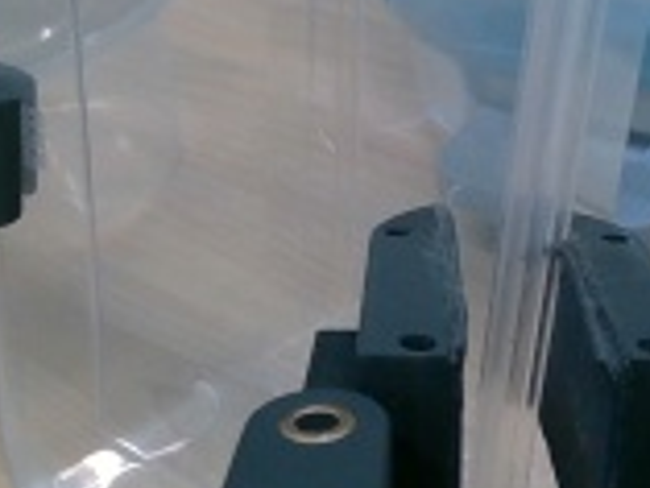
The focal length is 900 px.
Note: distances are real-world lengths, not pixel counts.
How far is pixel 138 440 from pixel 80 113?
0.08 m

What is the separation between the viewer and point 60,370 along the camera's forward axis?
0.18m

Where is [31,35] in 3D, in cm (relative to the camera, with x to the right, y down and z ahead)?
(-4.6, -3.4, 15.0)

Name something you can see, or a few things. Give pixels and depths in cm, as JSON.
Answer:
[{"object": "sheet", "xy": [171, 72], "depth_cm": 16.3}]

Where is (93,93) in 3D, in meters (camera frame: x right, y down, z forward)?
(-0.039, -0.026, 0.161)

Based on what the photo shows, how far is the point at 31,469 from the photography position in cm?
19.9

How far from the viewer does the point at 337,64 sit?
16.6cm

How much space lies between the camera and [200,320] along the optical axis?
0.596ft

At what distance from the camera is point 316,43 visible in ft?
0.54

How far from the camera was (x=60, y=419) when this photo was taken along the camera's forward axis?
0.629 feet

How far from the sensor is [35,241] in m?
0.17

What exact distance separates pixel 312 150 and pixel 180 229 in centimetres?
2.9

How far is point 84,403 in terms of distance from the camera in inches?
7.51
